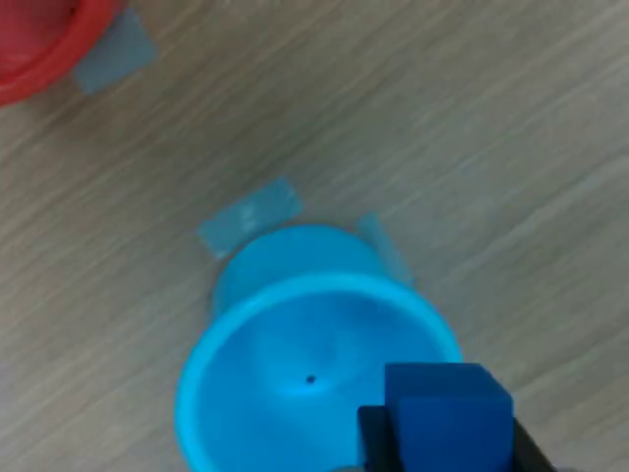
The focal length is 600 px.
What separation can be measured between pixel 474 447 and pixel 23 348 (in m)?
0.21

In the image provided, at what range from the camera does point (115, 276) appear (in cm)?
25.9

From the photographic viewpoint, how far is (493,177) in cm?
26.5

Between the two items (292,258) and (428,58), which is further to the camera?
(428,58)

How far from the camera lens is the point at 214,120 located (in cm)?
24.1

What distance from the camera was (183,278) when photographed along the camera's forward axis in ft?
0.86

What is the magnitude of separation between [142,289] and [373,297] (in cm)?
11.6

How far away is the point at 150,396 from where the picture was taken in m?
0.28

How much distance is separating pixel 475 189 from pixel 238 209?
0.10m

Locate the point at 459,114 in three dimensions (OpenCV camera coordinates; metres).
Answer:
(0.061, -0.052, 0.253)

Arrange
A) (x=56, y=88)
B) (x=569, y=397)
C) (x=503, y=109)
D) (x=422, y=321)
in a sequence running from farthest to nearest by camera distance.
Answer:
(x=569, y=397), (x=503, y=109), (x=56, y=88), (x=422, y=321)

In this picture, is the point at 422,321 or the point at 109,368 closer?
the point at 422,321

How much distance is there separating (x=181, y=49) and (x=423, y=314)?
0.439 ft

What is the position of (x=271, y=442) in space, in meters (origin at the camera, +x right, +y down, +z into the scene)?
(-0.017, 0.084, 0.248)

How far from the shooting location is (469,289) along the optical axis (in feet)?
0.93

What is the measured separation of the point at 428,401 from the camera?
0.407 feet

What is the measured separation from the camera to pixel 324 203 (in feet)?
0.85

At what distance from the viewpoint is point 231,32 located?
230mm

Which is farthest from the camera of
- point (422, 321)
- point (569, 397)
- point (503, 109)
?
point (569, 397)

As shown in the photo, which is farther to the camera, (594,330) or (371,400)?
(594,330)

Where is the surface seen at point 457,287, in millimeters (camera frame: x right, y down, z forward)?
(67, 23, 282)

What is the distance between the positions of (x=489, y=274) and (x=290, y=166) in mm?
108

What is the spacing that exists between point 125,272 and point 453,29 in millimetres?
169
